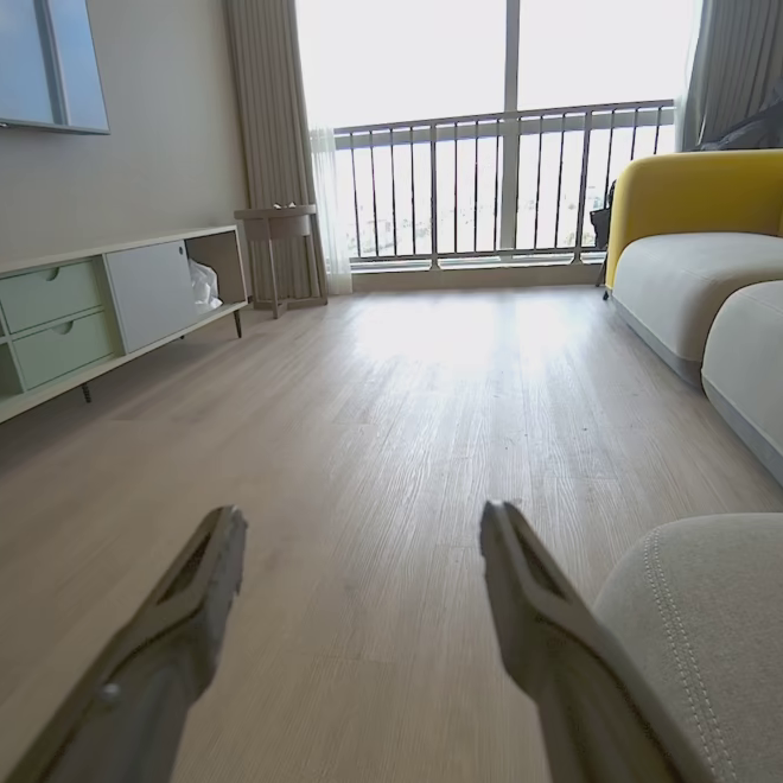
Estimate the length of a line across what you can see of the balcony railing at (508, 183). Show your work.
True span ≈ 74.8 cm
Endpoints: (503, 113), (514, 257)
Span in the image = √((514 - 503)² + (257 - 113)²) = 144 px
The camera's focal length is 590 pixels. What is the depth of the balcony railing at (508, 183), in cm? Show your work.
Depth = focal length · true span / span in the image = 590 · 74.8 / 144 = 306.5 cm
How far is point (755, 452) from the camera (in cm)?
116.9
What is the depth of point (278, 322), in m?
2.938
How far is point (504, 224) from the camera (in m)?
3.276
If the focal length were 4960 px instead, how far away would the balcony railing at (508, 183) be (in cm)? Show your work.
Depth = focal length · true span / span in the image = 4960 · 74.8 / 144 = 2576.4 cm
